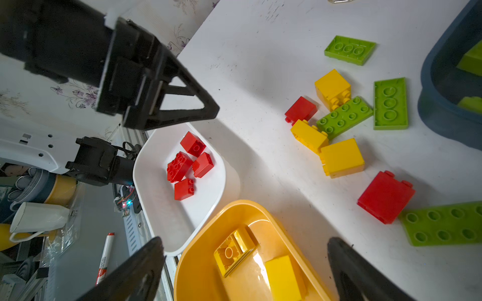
Q: If the photo were a map with north at the top, would the red lego at [384, 200] be south of the green brick at [355, 111]?
A: yes
Q: Moving sideways, through which edge could the red lego at [384, 200] leave the frame after the shorter trip: right or left?
A: right
Q: If the robot's leftward approach in the camera view was meant to end in line with the green brick at [355, 111], which error did it make, overshot or stopped short?
A: overshot
